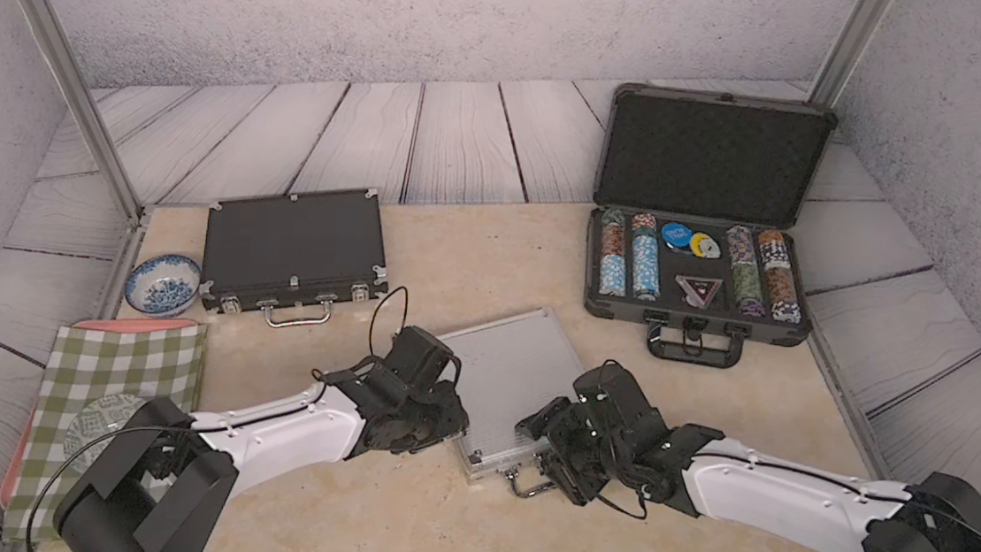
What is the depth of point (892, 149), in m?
0.94
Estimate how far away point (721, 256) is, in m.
1.09
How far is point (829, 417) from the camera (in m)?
0.97
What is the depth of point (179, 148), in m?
1.17
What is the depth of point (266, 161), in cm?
119.8
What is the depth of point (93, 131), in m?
1.11
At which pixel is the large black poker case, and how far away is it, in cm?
(693, 241), 110.0 cm
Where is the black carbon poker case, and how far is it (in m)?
(297, 255), 1.087 m
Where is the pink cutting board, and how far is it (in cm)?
(114, 322), 107.4 cm
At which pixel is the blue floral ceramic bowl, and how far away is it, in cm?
(164, 285), 110.4 cm
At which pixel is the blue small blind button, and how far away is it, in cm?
(676, 234), 111.4 cm
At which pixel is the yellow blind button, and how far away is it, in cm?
(701, 244), 109.9 cm
